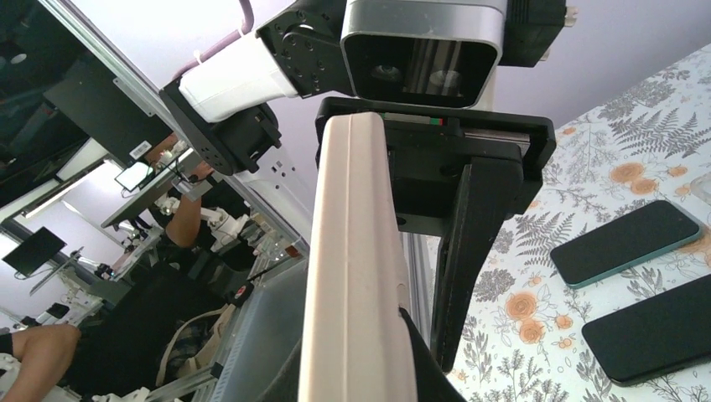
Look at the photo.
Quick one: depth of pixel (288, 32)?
23.3 centimetres
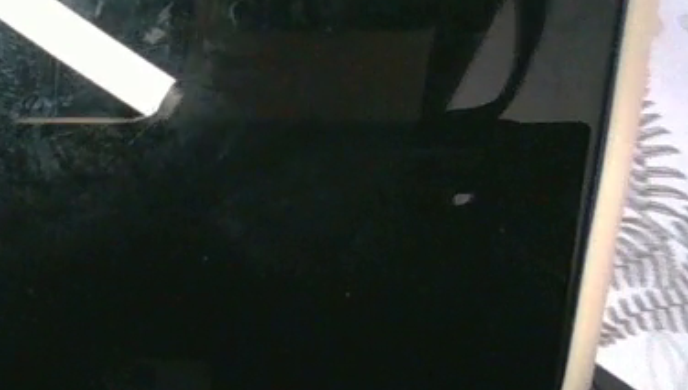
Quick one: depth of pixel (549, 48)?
8.1 centimetres
